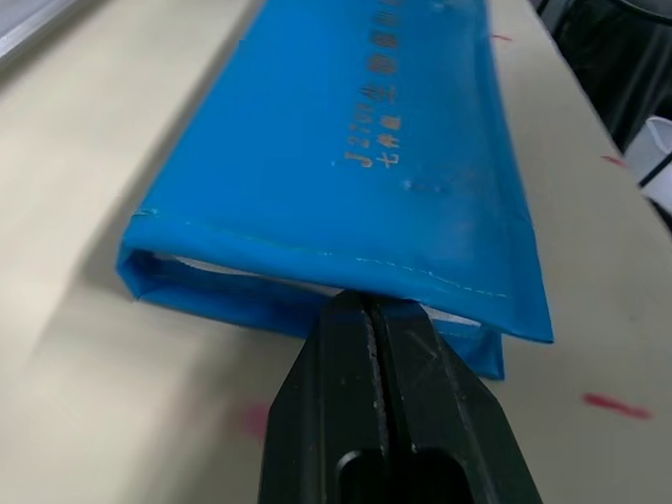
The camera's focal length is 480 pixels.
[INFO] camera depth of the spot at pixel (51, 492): 8.1 centimeters
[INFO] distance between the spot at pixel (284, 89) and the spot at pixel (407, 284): 7.4 centimeters
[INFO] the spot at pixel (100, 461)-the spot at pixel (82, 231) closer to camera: The spot at pixel (100, 461)
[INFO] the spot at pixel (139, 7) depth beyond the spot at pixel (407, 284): 11.0 centimeters
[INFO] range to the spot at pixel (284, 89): 13.5 centimeters
